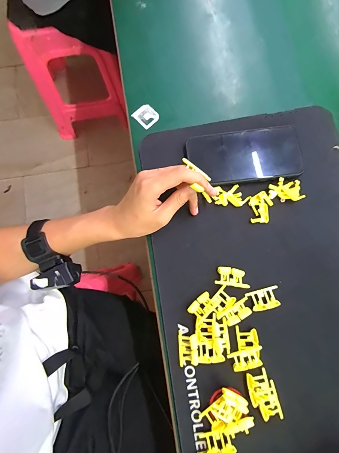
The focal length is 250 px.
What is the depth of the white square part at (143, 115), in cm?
40.4
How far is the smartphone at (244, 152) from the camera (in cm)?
37.0
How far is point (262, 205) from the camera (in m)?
0.35
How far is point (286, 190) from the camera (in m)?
0.35
